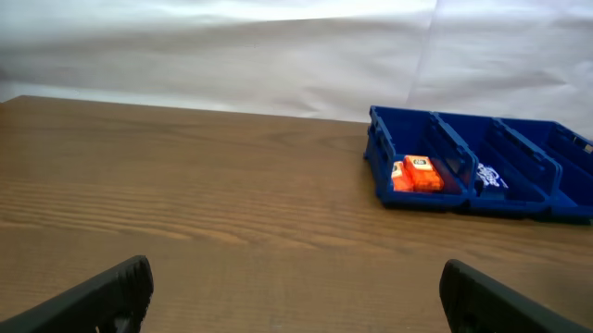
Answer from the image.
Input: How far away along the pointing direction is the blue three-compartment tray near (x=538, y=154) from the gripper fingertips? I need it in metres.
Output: ~0.293m
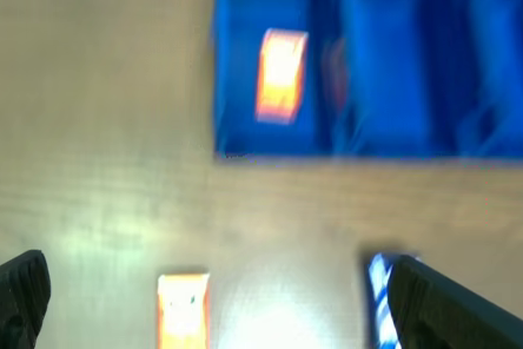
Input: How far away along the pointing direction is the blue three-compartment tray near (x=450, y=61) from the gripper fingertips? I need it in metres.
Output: ~0.240m
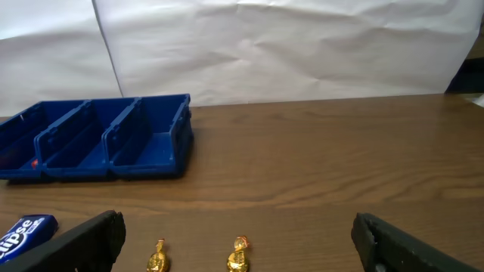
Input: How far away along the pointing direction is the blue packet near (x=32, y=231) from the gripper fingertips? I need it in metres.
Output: ~0.119m
